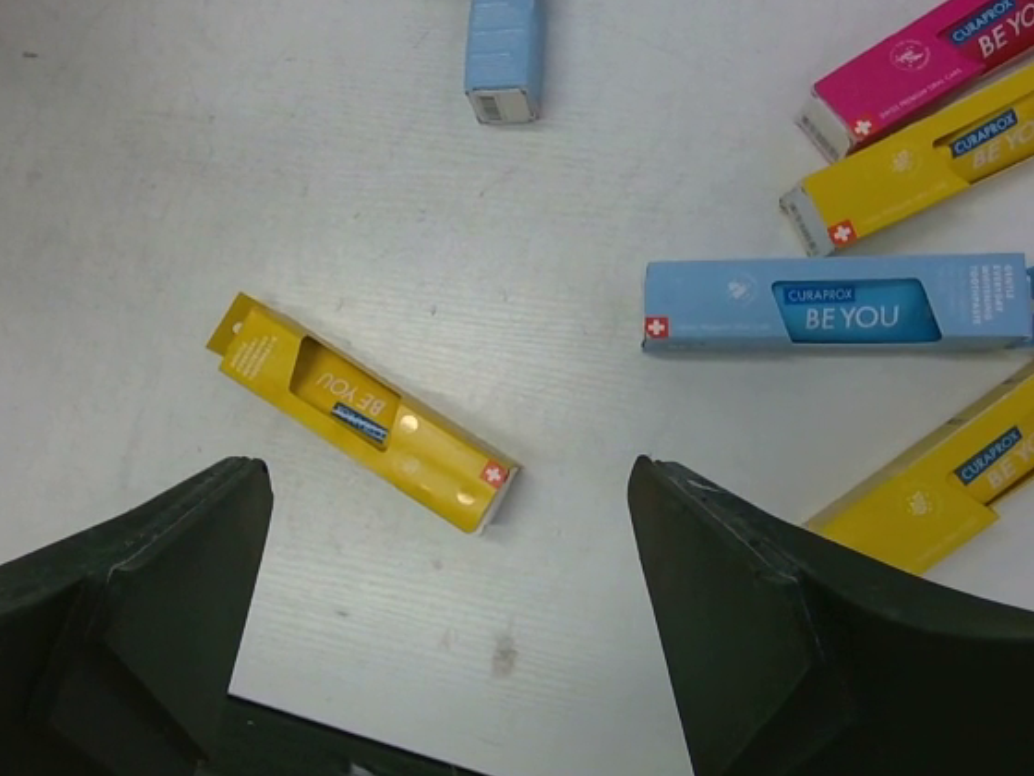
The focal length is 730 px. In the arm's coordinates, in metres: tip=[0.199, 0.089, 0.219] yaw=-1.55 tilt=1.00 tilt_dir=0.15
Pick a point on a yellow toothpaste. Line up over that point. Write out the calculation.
Yellow toothpaste: at (990, 130)
Spot straight below the gripper: (530, 454)
Error right in the image ~ 0.206 m
Error up in the image ~ 0.142 m
Image right, in the arm's axes = (cos(yaw), sin(yaw)) = (cos(-1.55), sin(-1.55)) = (0.021, -1.000)
Image up, in the arm's axes = (-sin(yaw), cos(yaw)) = (1.000, 0.021)
Move = error right * image right + error up * image up = 0.206 * (0.021, -1.000) + 0.142 * (1.000, 0.021) = (0.146, -0.203) m
New position = tip + move = (0.199, 0.089) + (0.146, -0.203) = (0.345, -0.114) m
Length of the move = sqrt(0.146**2 + (-0.203)**2) = 0.250 m
Already lined up (within 0.02 m)? 0.250 >= 0.02, so no
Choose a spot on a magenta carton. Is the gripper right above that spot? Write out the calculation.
Magenta carton: at (994, 23)
Spot straight below the gripper: (530, 454)
Error right in the image ~ 0.212 m
Error up in the image ~ 0.192 m
Image right, in the arm's axes = (cos(yaw), sin(yaw)) = (cos(-1.55), sin(-1.55)) = (0.021, -1.000)
Image up, in the arm's axes = (-sin(yaw), cos(yaw)) = (1.000, 0.021)
Move = error right * image right + error up * image up = 0.212 * (0.021, -1.000) + 0.192 * (1.000, 0.021) = (0.196, -0.208) m
New position = tip + move = (0.199, 0.089) + (0.196, -0.208) = (0.395, -0.119) m
Length of the move = sqrt(0.196**2 + (-0.208)**2) = 0.286 m
Lined up (within 0.02 m)? 0.286 >= 0.02, so no
